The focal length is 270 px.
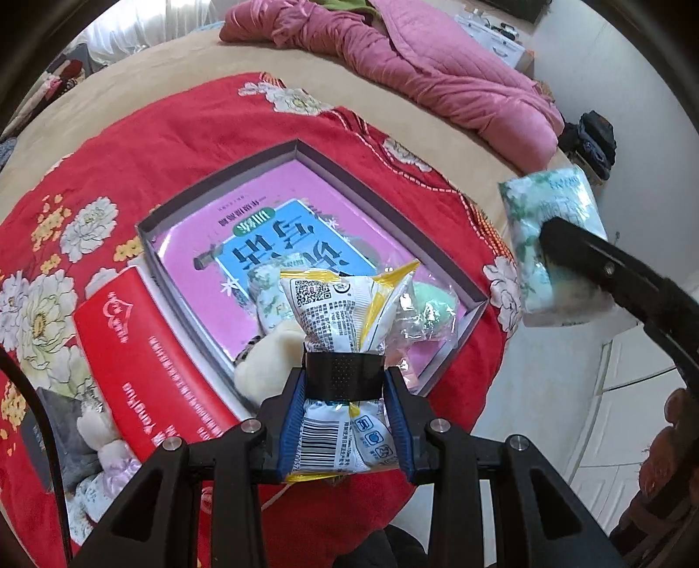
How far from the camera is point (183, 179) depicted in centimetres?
27.6

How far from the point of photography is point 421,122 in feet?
1.464

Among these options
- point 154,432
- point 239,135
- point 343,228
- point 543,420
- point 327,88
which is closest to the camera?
point 154,432

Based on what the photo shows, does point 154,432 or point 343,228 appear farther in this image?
point 343,228

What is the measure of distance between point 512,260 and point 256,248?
32.8 cm

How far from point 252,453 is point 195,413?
7.6 centimetres

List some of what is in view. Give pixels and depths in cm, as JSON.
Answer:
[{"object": "open shallow box", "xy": [218, 184], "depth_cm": 26.1}, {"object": "red tissue box", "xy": [144, 349], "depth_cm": 12.5}, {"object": "red flowered blanket", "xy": [174, 130], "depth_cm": 30.5}, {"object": "flowered tissue pack", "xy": [264, 290], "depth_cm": 20.7}, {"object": "cream plush", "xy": [271, 358], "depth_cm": 16.4}]

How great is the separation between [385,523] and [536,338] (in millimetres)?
1035

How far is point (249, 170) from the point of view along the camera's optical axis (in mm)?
280

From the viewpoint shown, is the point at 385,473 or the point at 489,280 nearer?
the point at 385,473

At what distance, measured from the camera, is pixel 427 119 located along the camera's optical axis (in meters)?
0.458

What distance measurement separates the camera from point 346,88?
1.529 ft

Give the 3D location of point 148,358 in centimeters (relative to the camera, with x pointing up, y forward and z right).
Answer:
(-3.1, 12.4, -11.6)

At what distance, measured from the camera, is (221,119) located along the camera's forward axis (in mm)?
311

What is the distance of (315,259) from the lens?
26.1 cm

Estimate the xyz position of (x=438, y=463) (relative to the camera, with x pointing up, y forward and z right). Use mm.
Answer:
(-45, 64, 26)

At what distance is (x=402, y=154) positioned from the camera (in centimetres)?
35.1

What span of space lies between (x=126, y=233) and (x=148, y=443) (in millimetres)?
259
